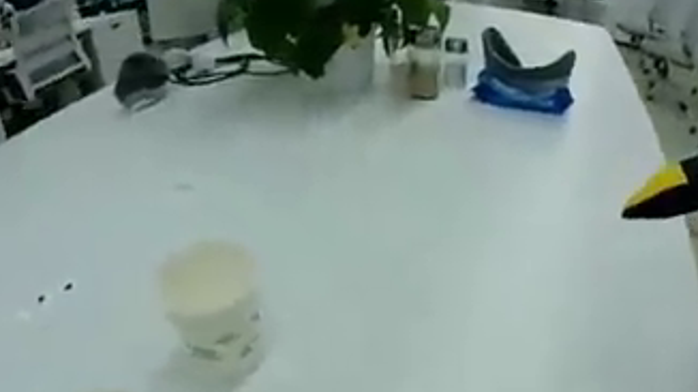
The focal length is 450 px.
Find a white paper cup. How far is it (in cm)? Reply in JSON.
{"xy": [206, 281], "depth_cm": 29.5}
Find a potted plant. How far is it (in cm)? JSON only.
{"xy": [311, 3], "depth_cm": 60.2}
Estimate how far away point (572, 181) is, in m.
0.504
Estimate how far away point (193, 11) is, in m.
1.337
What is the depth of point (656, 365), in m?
0.279
